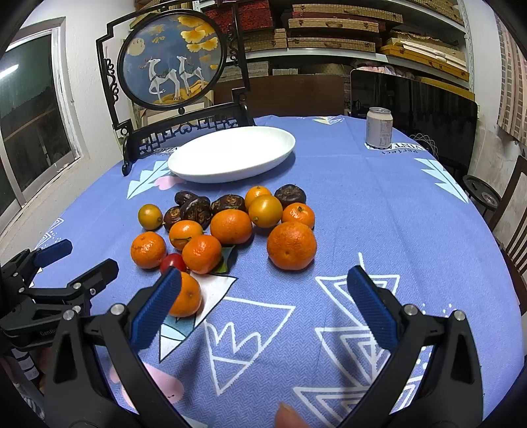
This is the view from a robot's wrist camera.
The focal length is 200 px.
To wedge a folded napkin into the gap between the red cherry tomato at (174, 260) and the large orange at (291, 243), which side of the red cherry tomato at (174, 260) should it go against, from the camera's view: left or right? Right
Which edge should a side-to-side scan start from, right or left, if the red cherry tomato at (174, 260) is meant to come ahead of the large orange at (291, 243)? Left
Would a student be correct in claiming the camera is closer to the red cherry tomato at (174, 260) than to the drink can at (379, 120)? Yes
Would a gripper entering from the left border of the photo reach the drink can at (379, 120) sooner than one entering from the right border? No
